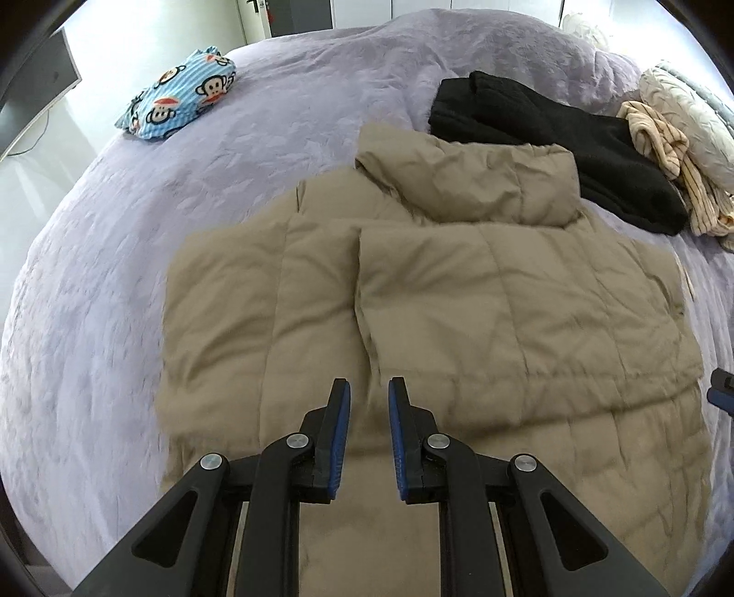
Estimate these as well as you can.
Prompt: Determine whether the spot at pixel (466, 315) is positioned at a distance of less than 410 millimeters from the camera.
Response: yes

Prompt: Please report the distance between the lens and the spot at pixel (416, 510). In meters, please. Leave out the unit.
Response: 0.131

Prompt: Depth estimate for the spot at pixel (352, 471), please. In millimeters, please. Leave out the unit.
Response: 143

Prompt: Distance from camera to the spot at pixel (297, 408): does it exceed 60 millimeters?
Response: yes

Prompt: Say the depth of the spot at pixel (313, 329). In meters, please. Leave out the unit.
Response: 0.159

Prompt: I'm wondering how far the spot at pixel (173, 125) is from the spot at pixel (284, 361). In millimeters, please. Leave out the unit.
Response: 570

